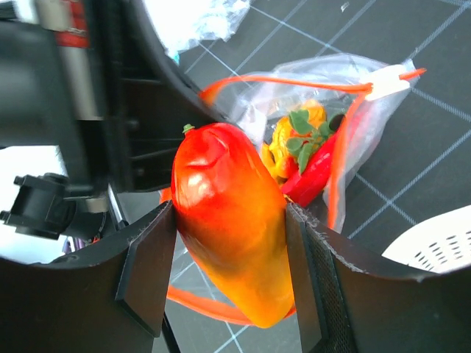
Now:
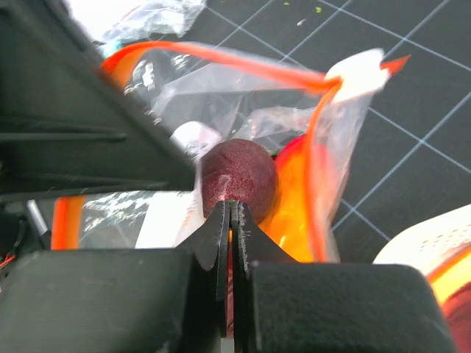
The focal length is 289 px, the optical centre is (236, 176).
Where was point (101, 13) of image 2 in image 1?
[163, 30]
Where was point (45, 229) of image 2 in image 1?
[121, 217]
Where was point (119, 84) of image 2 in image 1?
moved
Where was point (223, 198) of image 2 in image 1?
moved
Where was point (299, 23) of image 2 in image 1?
[342, 8]
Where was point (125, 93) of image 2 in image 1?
moved
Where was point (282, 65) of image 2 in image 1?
[323, 55]
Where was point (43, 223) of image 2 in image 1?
[119, 213]
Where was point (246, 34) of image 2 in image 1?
[289, 28]
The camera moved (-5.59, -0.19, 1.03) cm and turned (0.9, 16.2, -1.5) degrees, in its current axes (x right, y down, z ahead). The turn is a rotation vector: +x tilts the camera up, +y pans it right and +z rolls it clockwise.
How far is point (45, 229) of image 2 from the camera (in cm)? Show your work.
In image 1: (121, 217)
Lens distortion: small
With the camera's turn undone = (121, 217) rotated by (-0.9, -16.2, 1.5) degrees = (9, 225)
Parallax in x = 9 − 45 = -36 px
Pixels from centre = 9 − 236 = -227 px
Depth = (focal length × move right − pixels from centre × move ahead) ÷ parallax = (289 × (-5.59) − (-227) × 1.03) ÷ (-36) = (-1615.51 − (-233.81)) ÷ (-36) = -1381.7 ÷ (-36) = 38.4 cm
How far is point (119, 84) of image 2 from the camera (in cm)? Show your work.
In image 1: it moved, so can't triangulate
Depth by eye ≈ 10.8 cm
